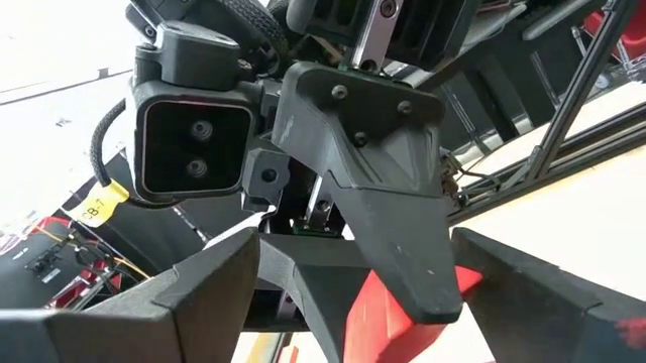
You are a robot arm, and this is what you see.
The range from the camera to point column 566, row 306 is 0.061 metres.
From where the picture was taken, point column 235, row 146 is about 0.152 metres away.
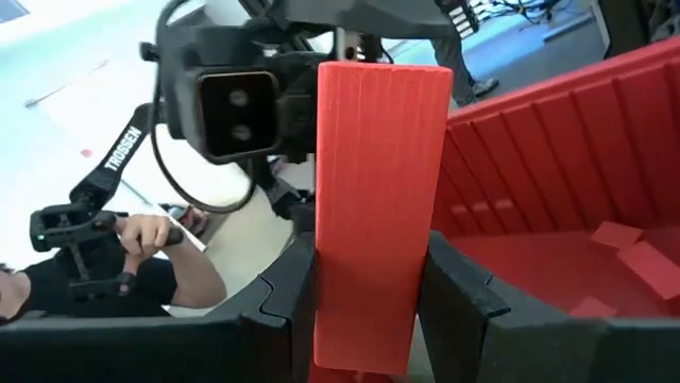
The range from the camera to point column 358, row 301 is 0.098 metres.
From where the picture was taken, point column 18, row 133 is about 2.950 metres away.
